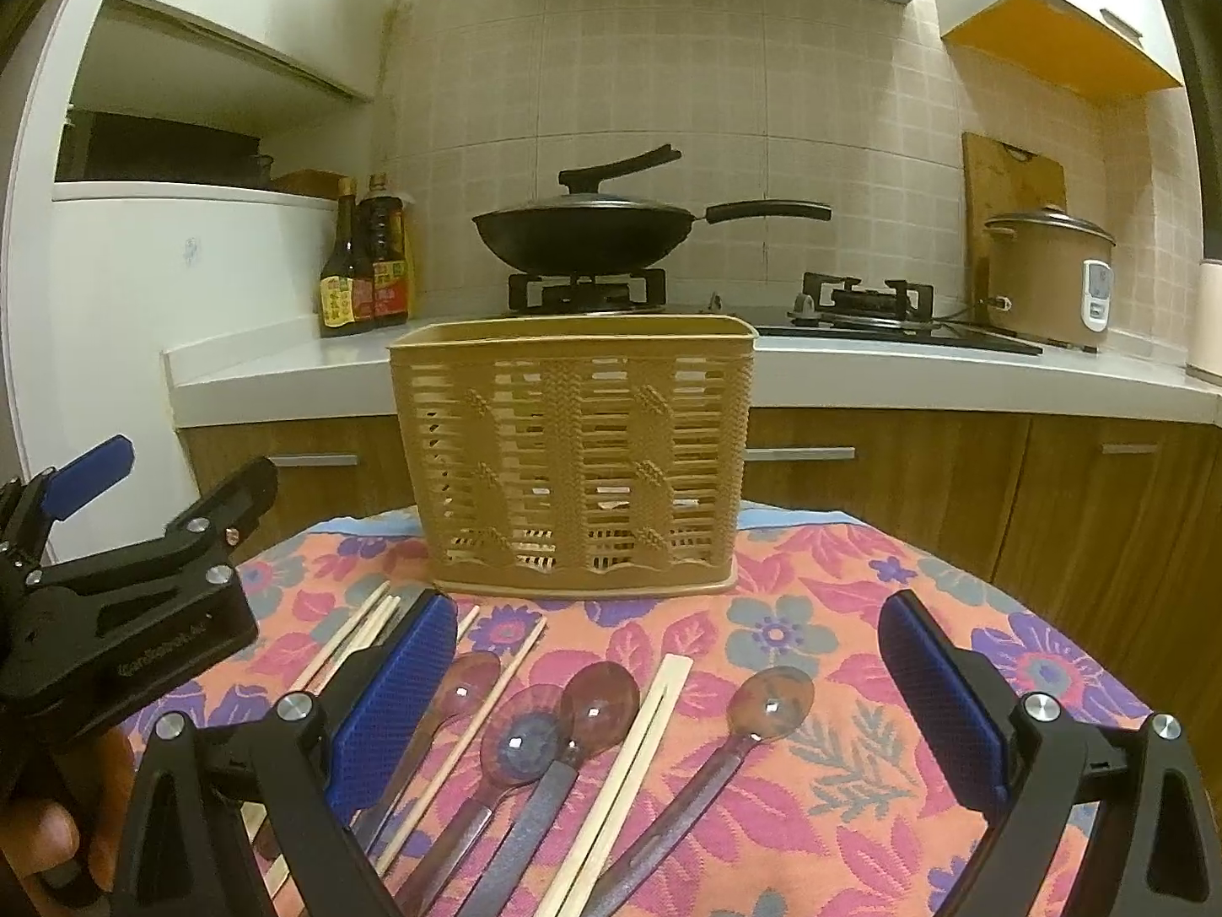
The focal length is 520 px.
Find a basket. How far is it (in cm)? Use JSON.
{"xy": [573, 450], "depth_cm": 25.1}
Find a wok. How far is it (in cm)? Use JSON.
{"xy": [583, 229], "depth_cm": 57.8}
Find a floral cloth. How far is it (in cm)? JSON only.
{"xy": [836, 843], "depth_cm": 14.1}
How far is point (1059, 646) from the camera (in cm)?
22.1
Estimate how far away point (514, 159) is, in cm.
86.5
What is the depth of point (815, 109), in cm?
85.0
